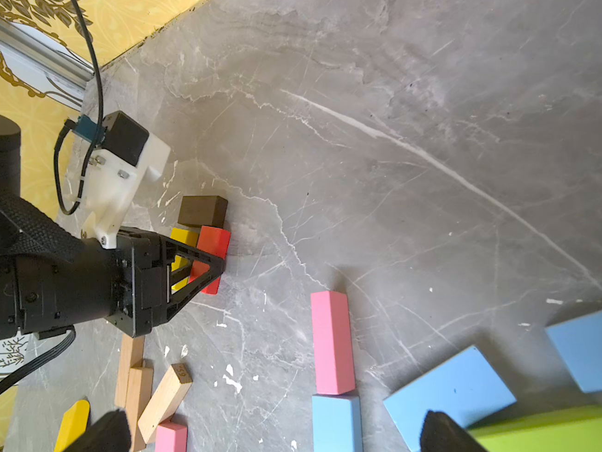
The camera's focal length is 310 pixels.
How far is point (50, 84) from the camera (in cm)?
63.6
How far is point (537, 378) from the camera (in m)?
0.159
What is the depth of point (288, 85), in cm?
30.5
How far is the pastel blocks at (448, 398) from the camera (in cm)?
16.0
